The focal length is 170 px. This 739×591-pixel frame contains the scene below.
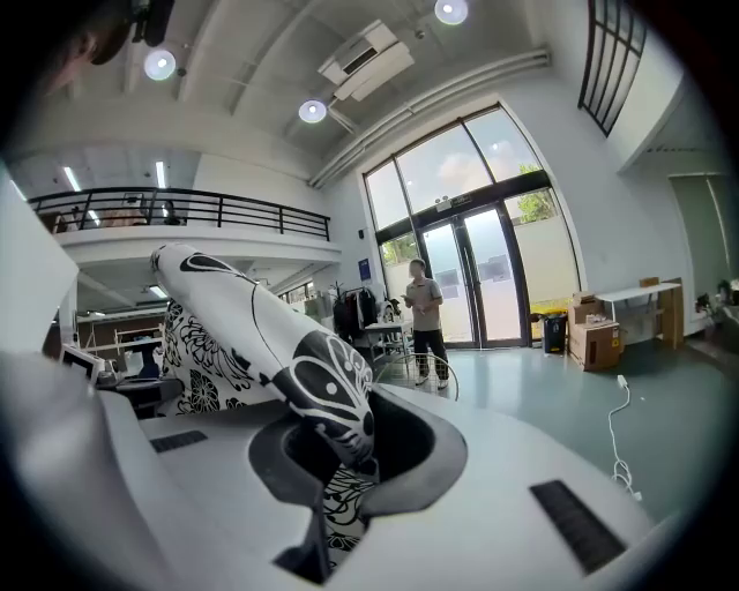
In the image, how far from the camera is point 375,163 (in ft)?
11.49

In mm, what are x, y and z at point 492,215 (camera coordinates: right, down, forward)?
(2071, -1346, 2346)

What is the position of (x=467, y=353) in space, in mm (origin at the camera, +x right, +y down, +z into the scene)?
(1677, 951, 2597)

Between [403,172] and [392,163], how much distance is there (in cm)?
44.5

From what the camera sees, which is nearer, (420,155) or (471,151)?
(471,151)

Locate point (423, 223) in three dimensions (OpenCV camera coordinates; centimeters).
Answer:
(107.0, -139.5, 306.4)

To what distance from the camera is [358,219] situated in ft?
12.08

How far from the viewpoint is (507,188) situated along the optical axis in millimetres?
2066

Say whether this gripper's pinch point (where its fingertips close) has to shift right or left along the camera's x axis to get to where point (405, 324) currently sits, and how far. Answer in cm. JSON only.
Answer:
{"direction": "right", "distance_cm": 57.6}

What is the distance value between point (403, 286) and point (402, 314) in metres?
0.88

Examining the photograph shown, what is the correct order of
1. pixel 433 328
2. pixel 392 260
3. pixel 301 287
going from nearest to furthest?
pixel 433 328 → pixel 392 260 → pixel 301 287

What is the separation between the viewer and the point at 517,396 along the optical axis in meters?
1.26

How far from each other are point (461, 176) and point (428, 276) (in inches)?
77.40

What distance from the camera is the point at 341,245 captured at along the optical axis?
4.06 metres

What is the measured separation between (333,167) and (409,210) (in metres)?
2.22

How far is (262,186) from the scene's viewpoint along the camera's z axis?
3.04 m

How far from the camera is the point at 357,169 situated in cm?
358.6

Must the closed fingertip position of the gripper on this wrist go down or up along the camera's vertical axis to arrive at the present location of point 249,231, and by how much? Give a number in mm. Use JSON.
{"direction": "up", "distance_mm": 1170}

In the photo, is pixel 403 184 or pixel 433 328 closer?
pixel 433 328

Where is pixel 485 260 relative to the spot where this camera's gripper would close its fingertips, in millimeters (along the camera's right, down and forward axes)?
(1963, -657, 2403)

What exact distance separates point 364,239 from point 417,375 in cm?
281.3

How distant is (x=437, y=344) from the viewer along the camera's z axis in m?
2.14

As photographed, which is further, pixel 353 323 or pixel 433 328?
pixel 353 323

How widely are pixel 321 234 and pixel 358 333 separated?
8.258 feet

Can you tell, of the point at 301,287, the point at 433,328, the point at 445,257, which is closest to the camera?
the point at 433,328

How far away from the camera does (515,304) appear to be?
2266 millimetres

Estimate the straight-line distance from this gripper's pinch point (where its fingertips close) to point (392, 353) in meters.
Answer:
3.25
